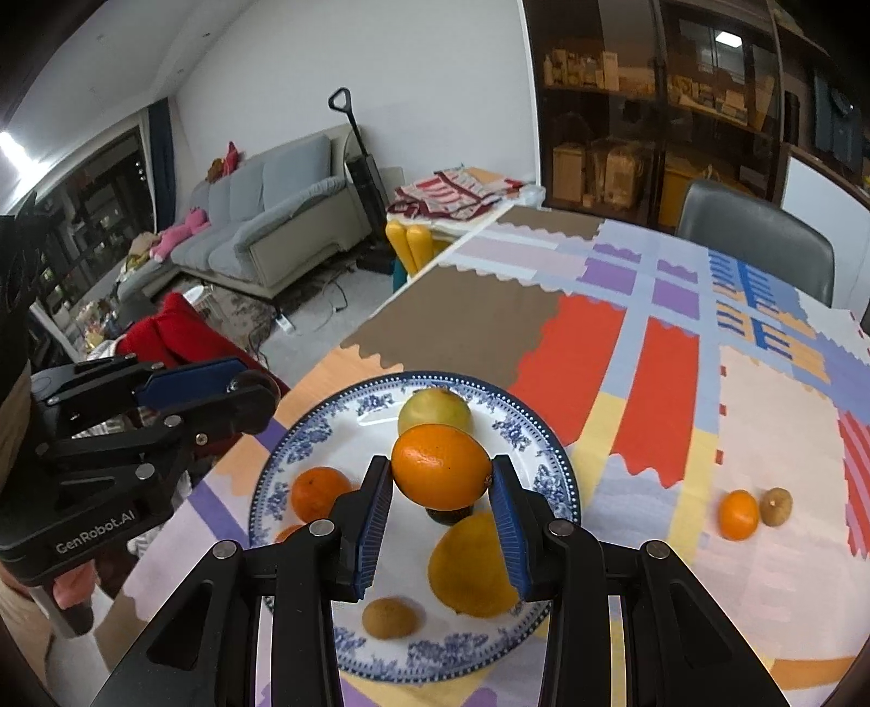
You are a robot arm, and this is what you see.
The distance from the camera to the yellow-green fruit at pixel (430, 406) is eight inches.
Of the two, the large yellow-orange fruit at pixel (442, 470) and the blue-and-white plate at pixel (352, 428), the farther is the blue-and-white plate.
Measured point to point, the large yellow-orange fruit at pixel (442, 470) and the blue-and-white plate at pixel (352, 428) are six inches apart.
